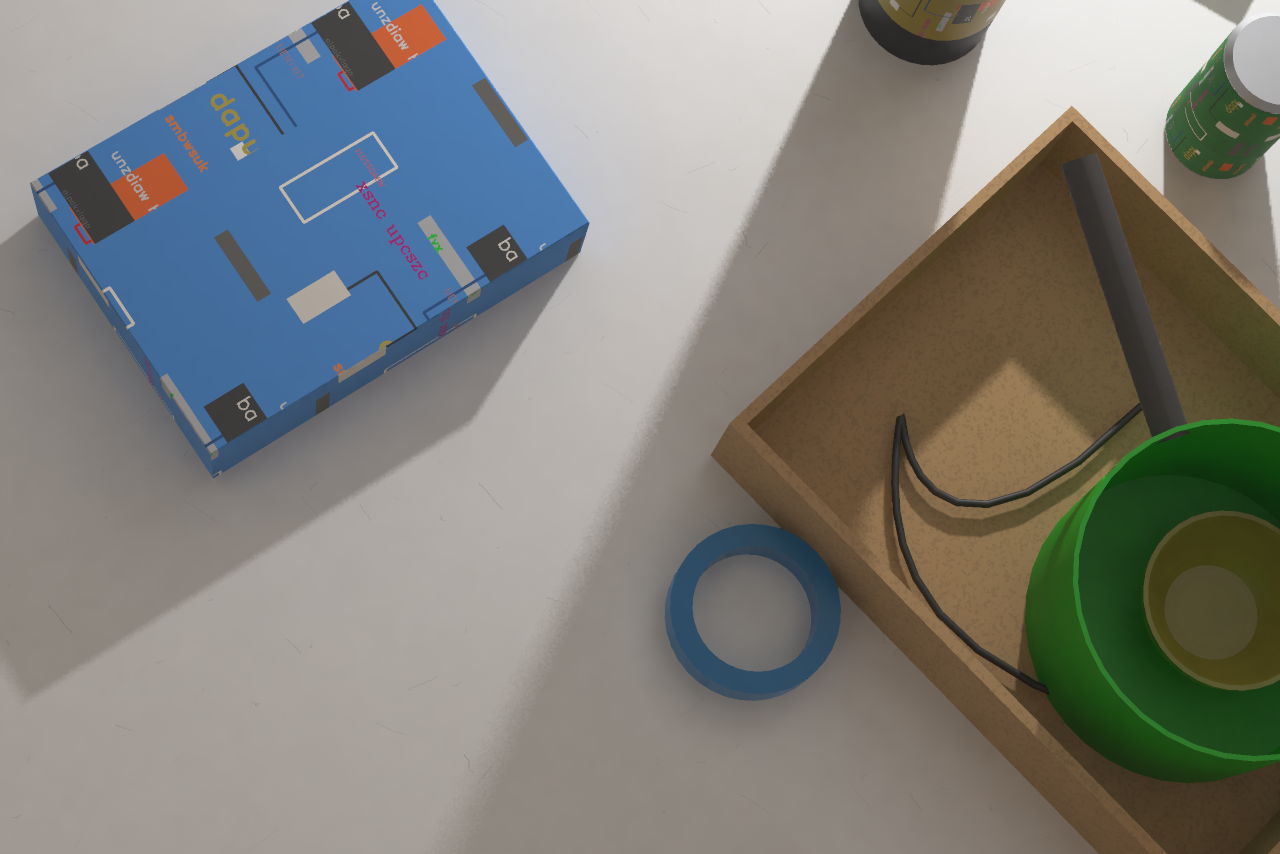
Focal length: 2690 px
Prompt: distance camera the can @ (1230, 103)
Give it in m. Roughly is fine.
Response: 1.6

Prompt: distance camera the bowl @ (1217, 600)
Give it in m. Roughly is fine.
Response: 1.6

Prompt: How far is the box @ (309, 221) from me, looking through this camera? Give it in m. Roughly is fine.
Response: 1.6

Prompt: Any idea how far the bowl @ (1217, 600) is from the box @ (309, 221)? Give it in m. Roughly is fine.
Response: 0.6

